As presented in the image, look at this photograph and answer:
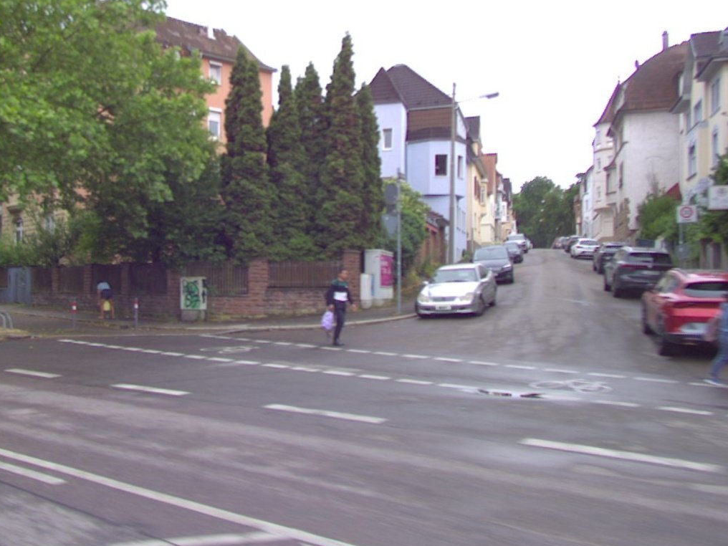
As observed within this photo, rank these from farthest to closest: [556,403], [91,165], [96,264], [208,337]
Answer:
[96,264] → [91,165] → [208,337] → [556,403]

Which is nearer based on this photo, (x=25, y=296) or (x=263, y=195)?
(x=263, y=195)

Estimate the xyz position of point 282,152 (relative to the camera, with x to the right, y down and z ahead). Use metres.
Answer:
(-2.61, -3.71, 22.56)

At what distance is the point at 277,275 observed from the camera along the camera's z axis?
2198cm

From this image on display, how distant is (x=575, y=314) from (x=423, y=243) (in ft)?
33.2

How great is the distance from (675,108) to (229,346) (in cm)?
4849

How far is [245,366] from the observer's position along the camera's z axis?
1237cm

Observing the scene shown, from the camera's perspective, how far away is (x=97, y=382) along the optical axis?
33.7 feet

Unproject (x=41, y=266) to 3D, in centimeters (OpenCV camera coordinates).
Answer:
(-1459, -30, 3059)

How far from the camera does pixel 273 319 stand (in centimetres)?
2167

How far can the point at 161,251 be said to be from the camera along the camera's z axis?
2248 cm

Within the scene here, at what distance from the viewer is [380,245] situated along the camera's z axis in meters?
25.6

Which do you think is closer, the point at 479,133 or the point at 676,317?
the point at 676,317

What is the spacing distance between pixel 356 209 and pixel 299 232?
1.89m

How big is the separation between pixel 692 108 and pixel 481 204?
24.8 metres

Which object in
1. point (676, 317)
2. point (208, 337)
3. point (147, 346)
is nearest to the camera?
point (676, 317)

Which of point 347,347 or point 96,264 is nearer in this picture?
point 347,347

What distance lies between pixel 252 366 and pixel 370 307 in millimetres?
11025

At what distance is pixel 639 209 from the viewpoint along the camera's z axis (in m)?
52.5

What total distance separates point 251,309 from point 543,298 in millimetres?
9730

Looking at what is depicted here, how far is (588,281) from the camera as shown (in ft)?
109

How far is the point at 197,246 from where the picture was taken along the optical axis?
72.3ft

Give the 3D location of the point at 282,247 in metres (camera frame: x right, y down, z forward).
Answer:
(-2.57, -0.77, 22.24)
